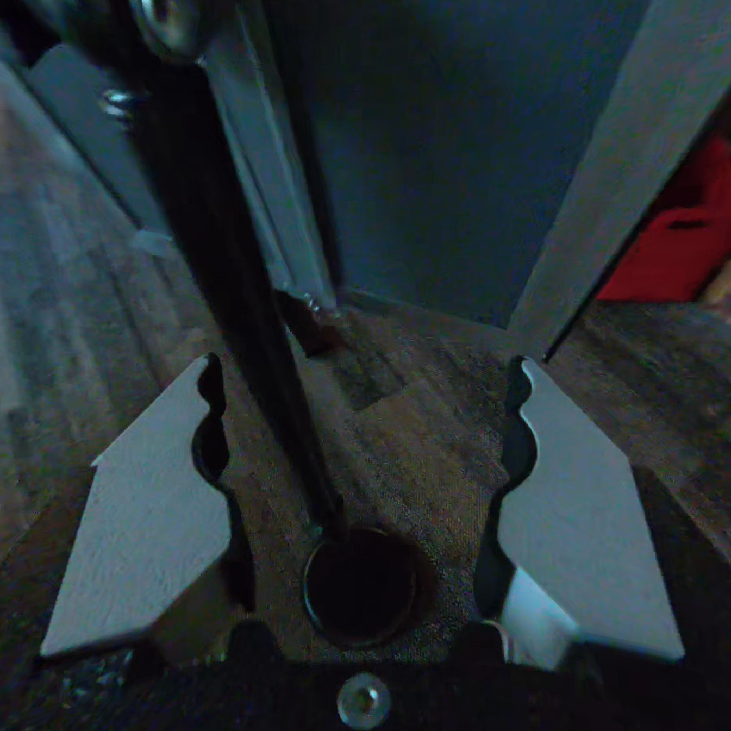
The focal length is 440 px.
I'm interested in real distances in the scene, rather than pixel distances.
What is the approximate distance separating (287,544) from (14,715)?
3.206 feet

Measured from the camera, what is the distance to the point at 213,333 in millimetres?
1288

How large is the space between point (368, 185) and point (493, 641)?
0.14 m

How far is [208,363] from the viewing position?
0.410ft

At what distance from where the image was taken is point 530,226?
0.480 feet

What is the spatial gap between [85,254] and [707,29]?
68.90 inches

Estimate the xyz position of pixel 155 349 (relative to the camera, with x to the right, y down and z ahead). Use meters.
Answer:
(-0.603, -0.040, 1.266)

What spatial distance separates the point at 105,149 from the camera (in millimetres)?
197

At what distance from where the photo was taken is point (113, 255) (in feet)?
4.89

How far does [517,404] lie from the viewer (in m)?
0.11

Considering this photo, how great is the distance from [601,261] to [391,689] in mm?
144

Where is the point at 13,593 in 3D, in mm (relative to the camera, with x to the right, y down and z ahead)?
(-52, 34, 63)

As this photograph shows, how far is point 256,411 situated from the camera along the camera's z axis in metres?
1.14

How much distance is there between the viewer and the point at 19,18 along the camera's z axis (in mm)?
100

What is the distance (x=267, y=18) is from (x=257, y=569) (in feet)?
3.23

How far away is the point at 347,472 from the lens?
3.398 ft

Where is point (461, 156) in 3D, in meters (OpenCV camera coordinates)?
(0.028, -0.061, 0.134)
